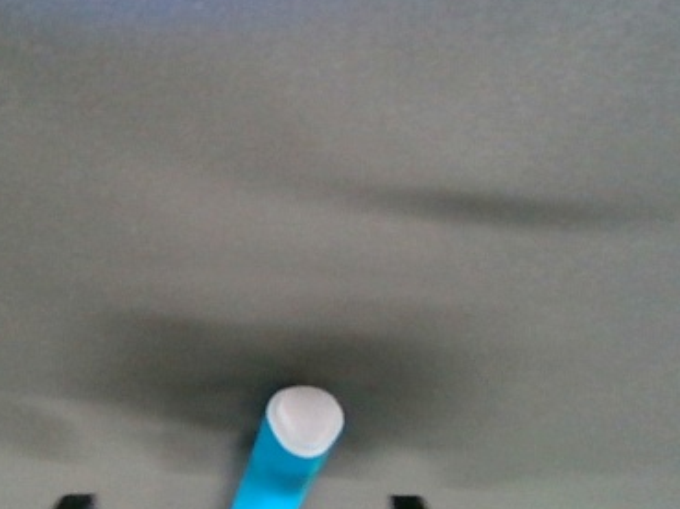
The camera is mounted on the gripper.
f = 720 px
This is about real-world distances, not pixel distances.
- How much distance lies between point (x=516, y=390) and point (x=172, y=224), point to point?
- 0.075 m
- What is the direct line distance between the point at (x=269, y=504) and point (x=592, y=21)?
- 0.113 m
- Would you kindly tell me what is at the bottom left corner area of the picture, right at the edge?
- A dark gripper fingertip
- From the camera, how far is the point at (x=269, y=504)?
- 0.151 m
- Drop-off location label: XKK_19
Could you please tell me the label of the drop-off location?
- XKK_19
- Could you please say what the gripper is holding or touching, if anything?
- Nothing that can be seen
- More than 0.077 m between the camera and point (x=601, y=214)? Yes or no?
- yes
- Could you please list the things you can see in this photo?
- A bright-blue cylindrical object with a white end, two dark gripper tips and a plain grayish surface are in view.
